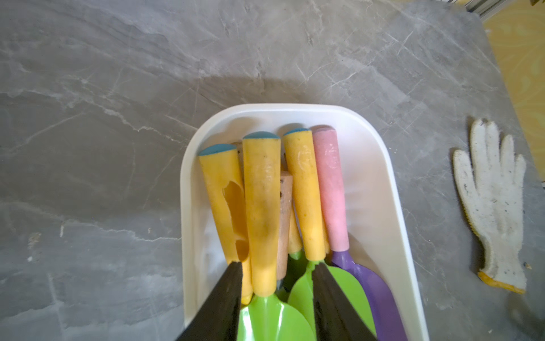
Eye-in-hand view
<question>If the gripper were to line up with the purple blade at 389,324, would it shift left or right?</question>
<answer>right</answer>
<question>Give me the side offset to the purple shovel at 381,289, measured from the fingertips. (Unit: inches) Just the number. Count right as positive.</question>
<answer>3.6</answer>
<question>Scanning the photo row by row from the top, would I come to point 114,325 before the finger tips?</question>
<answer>no</answer>
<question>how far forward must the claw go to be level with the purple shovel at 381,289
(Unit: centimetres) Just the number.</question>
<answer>3.7</answer>
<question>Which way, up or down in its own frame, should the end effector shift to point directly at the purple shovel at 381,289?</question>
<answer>down</answer>
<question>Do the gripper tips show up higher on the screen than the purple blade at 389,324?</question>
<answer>yes</answer>
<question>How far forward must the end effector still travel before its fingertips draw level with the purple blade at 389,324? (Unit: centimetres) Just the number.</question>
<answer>1.9</answer>
